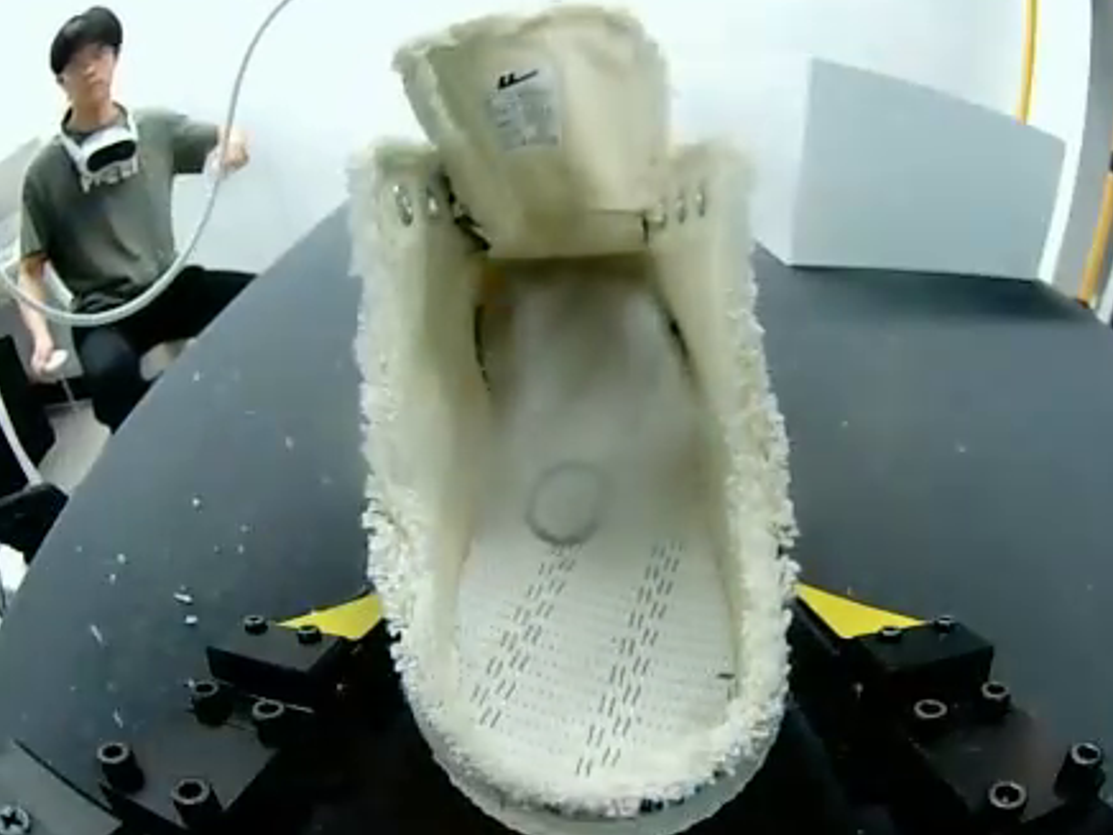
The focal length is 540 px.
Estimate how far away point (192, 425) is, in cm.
18.5
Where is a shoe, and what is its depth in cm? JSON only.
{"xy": [583, 519], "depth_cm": 10.7}
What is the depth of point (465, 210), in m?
0.109
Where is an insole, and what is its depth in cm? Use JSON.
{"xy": [593, 626], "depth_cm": 8.9}
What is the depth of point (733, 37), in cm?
123.6
